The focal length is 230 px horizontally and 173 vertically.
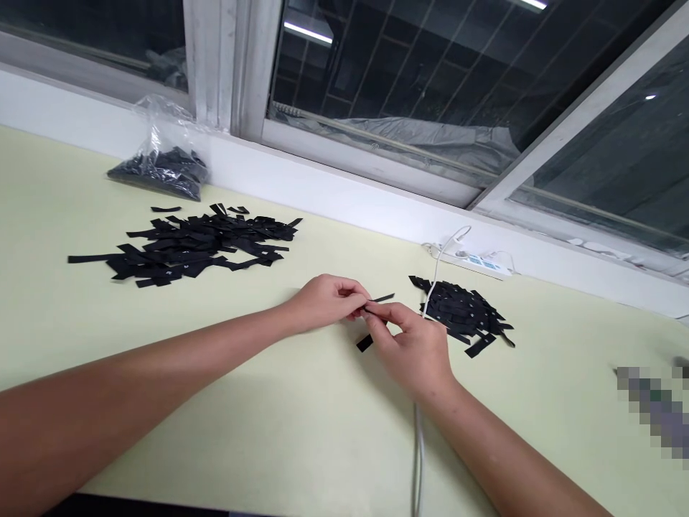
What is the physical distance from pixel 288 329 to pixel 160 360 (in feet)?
0.345

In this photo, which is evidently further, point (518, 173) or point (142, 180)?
point (518, 173)

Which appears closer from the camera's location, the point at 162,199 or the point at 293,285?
the point at 293,285

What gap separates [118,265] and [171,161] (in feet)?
1.076

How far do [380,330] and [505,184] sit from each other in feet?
2.031

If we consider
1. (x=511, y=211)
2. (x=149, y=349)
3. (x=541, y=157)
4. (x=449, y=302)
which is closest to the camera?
(x=149, y=349)

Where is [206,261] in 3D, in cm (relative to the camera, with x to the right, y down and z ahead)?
(-21.0, 0.7, 34.6)

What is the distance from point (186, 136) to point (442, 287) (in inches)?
27.48

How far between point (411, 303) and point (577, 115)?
599 millimetres

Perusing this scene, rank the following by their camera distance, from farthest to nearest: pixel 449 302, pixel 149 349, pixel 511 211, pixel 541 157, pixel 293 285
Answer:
pixel 511 211
pixel 541 157
pixel 449 302
pixel 293 285
pixel 149 349

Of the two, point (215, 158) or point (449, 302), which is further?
point (215, 158)

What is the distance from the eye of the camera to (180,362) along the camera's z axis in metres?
0.179

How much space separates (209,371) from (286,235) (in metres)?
0.340

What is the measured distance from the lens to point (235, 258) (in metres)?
0.378

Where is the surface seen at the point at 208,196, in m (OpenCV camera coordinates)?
(-0.315, -0.191, 0.525)

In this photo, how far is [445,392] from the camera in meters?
0.220

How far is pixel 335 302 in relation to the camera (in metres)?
0.271

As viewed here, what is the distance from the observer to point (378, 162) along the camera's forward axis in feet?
2.096

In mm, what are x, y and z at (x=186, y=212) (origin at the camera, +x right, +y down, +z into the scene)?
(-311, -121, 447)

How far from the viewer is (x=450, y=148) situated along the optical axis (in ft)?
2.495

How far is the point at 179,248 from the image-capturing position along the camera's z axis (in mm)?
341

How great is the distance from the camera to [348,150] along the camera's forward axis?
24.53 inches

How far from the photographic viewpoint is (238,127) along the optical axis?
57.7cm
